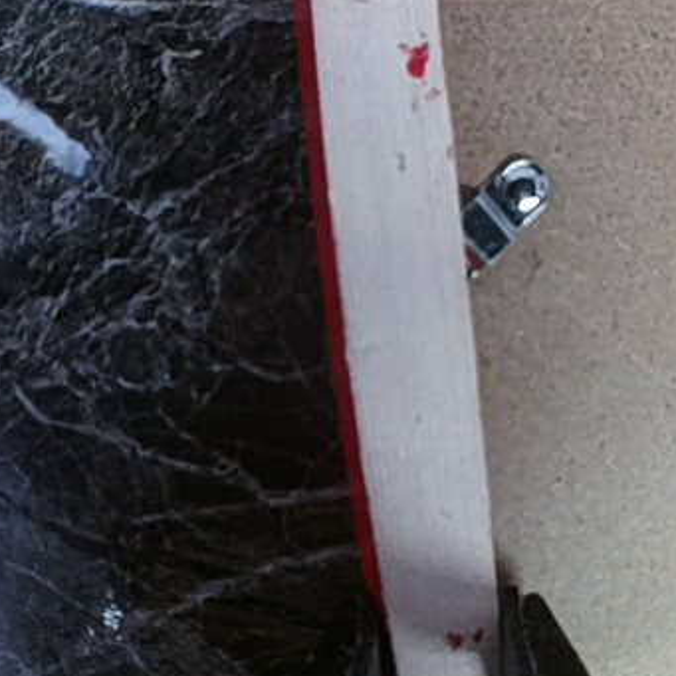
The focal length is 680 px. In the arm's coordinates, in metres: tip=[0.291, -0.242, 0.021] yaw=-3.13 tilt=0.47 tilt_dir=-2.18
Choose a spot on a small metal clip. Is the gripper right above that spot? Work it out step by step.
Small metal clip: at (512, 197)
Where the gripper would land: (442, 624)
Error right in the picture ≈ 0.012 m
Error up in the picture ≈ 0.063 m
Picture right, in the arm's axes = (cos(yaw), sin(yaw)) = (cos(-3.13), sin(-3.13)) = (-1.000, -0.012)
Picture up, in the arm's axes = (-sin(yaw), cos(yaw)) = (0.012, -1.000)
Move = error right × picture right + error up × picture up = 0.012 × (-1.000, -0.012) + 0.063 × (0.012, -1.000) = (-0.011, -0.063) m
New position = tip + move = (0.291, -0.242) + (-0.011, -0.063) = (0.280, -0.305) m
Length of the move = √((-0.011)² + (-0.063)²) = 0.064 m
Lined up (within 0.02 m)? 0.064 ≥ 0.02, so no
